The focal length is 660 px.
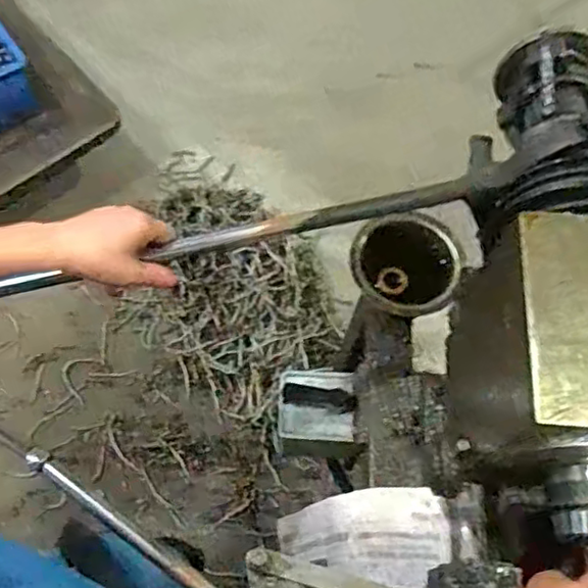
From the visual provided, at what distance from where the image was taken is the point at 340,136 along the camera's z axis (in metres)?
2.258

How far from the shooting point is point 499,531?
614 millimetres

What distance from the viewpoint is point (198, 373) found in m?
1.490

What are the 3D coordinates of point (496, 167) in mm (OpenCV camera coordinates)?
(185, -113, 636)

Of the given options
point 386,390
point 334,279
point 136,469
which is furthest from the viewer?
point 334,279

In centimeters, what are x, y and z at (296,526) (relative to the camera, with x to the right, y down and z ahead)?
(0.3, 30.0, 82.0)

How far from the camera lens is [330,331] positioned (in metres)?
1.509

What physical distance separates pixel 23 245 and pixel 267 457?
1002mm

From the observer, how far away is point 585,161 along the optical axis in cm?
59.7

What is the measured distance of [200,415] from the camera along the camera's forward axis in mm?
1461

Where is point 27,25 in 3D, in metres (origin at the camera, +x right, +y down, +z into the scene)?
(-0.621, -0.614, 1.574)

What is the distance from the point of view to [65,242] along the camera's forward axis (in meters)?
0.530

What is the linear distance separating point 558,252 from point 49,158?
1300 mm

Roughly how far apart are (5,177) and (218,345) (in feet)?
2.240

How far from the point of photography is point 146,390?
4.878 ft

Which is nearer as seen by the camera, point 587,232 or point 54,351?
point 587,232

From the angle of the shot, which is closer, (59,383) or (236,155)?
(59,383)

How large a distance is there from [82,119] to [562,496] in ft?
4.441

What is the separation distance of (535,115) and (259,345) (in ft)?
2.984

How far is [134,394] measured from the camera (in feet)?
4.865

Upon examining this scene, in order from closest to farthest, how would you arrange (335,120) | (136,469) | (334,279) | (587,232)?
(587,232) → (136,469) → (334,279) → (335,120)

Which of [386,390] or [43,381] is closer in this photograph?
[386,390]

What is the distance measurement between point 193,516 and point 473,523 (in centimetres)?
92.5
